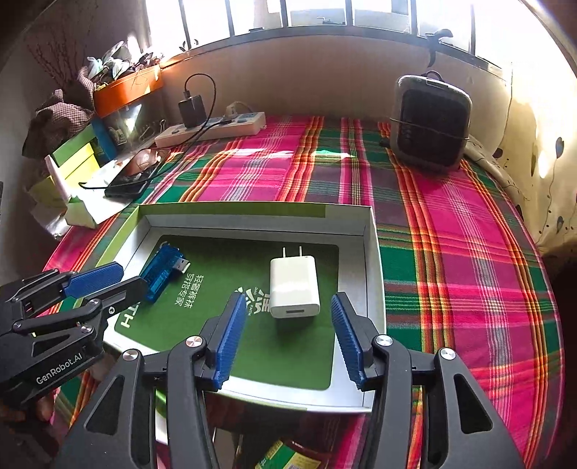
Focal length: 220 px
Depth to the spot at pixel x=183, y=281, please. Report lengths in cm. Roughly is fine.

about 18 cm

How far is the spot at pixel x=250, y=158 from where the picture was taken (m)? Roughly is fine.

about 0.32 m

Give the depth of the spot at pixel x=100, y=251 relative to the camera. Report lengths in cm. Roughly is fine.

about 22 cm

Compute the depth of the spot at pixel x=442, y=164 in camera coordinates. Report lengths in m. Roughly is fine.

about 0.25 m

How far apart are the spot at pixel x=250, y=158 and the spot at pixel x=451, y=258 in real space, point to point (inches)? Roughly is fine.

about 11 in

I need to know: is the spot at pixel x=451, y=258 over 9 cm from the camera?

yes

